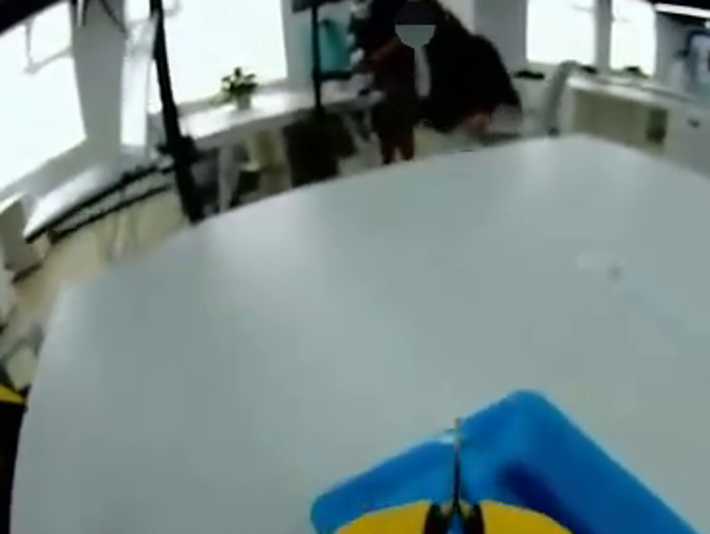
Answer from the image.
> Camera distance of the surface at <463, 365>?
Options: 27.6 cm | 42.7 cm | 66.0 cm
27.6 cm
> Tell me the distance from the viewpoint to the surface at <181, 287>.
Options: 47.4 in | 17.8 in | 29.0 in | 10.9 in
17.8 in
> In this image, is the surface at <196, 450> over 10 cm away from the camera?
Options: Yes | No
Yes
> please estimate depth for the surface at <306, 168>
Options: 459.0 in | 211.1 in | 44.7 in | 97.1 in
97.1 in
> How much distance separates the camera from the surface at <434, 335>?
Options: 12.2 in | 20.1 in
12.2 in
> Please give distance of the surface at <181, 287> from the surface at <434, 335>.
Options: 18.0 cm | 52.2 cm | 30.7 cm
30.7 cm
